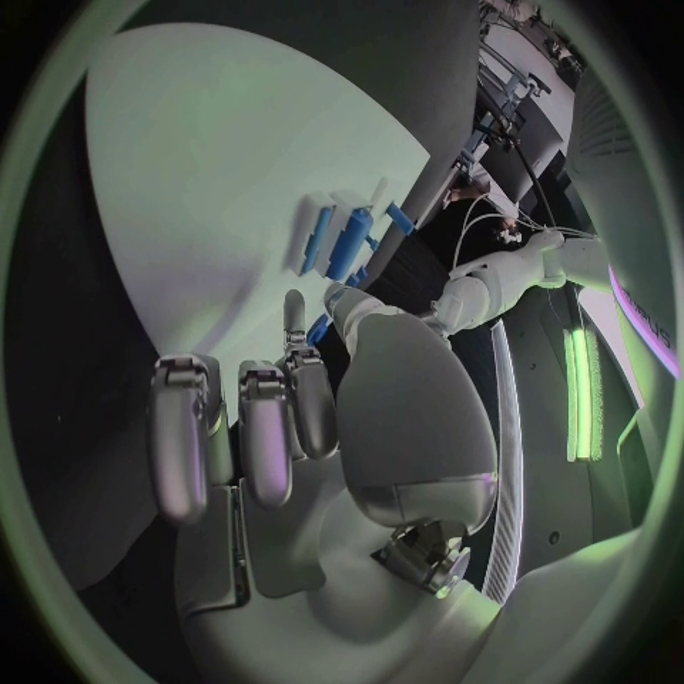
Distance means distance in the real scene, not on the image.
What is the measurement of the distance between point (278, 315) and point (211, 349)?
0.080 m

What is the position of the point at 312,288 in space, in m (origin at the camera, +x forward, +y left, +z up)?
(0.226, 0.028, 0.050)

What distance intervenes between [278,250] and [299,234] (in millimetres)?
18

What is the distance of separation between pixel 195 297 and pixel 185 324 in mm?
16

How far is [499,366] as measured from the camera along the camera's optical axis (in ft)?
6.637

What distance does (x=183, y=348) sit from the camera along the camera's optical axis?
0.098 m

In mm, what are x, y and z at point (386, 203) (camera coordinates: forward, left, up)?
(213, -64, 139)

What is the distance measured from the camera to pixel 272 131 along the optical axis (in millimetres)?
61

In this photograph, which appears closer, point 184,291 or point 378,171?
point 184,291

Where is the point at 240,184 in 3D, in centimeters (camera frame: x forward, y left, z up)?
(6.7, 4.2, 5.5)

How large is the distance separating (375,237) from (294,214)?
0.664 ft

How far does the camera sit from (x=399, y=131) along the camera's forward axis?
127 millimetres

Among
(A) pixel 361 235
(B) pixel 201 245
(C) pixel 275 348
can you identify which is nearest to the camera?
(B) pixel 201 245

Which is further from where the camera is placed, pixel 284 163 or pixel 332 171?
pixel 332 171

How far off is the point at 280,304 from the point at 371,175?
0.130 meters

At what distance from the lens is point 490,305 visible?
1.001ft

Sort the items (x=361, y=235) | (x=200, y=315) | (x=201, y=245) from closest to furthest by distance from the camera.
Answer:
1. (x=201, y=245)
2. (x=200, y=315)
3. (x=361, y=235)

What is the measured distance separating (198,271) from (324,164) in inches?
3.42

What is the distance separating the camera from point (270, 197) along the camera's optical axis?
0.284 ft

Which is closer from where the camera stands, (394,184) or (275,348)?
(394,184)

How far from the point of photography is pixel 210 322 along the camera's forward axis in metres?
0.109

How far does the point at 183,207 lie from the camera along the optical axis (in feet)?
0.172

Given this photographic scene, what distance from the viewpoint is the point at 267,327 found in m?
0.187
